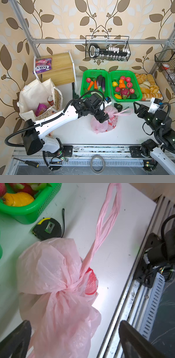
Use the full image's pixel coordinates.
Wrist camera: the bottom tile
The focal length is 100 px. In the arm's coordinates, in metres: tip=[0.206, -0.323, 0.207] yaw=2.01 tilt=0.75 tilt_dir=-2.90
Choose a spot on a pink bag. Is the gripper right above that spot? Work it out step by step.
Pink bag: pixel (54, 268)
Going straight down, the gripper lands at: (62, 308)
Offset right in the picture ≈ -0.023 m
Offset up in the picture ≈ 0.066 m
Picture right, in the arm's axes = (cos(yaw), sin(yaw)) = (cos(2.01), sin(2.01)) = (-0.425, 0.905)
Picture up, in the arm's axes = (-sin(yaw), cos(yaw)) = (-0.905, -0.425)
Move = offset right × picture right + offset up × picture up = -0.023 × (-0.425, 0.905) + 0.066 × (-0.905, -0.425) = (-0.050, -0.049) m
Goal = tip + move = (0.206, -0.323) + (-0.050, -0.049) = (0.156, -0.372) m
Distance to move = √((-0.050)² + (-0.049)²) = 0.070 m
Lined up (within 0.02 m)? 0.070 ≥ 0.02, so no
